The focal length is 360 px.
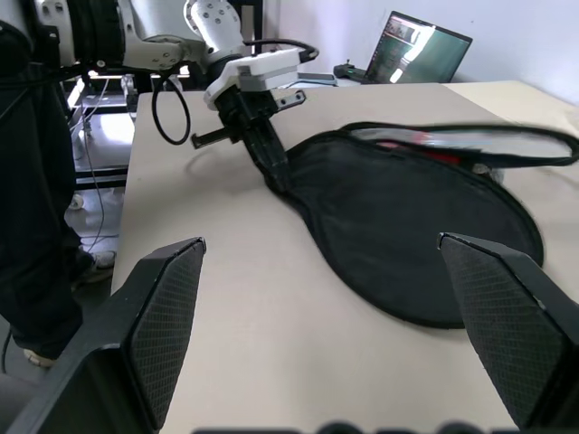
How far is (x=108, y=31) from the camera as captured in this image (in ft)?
0.934

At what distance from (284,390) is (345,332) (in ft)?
0.199

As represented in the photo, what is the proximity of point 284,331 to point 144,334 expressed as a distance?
199mm

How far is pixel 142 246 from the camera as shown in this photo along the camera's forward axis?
0.310 meters

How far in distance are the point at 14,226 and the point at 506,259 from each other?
2.697 ft

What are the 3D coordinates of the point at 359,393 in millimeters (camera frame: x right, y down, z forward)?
(47, 110, 218)

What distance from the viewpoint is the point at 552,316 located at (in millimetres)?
61

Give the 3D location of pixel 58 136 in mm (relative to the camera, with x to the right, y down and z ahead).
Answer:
(-513, -182, 791)

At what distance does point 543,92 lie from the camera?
0.729 m

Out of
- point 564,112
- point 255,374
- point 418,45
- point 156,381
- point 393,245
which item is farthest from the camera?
point 418,45

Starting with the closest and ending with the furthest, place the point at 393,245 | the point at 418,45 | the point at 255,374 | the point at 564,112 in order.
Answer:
the point at 255,374 → the point at 393,245 → the point at 564,112 → the point at 418,45

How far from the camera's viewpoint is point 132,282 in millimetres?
72

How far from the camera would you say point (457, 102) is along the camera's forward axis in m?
0.656

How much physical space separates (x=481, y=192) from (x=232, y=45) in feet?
0.988

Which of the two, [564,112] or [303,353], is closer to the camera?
[303,353]

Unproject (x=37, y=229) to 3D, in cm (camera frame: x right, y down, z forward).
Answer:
(-50.4, 2.5, 71.2)

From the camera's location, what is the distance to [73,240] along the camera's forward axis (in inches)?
39.94

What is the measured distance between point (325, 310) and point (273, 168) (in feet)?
0.508

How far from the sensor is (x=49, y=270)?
2.528ft

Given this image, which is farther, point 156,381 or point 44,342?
point 44,342

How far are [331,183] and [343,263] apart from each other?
0.118 m

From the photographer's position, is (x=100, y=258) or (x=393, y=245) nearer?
(x=393, y=245)

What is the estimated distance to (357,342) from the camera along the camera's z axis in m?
0.247
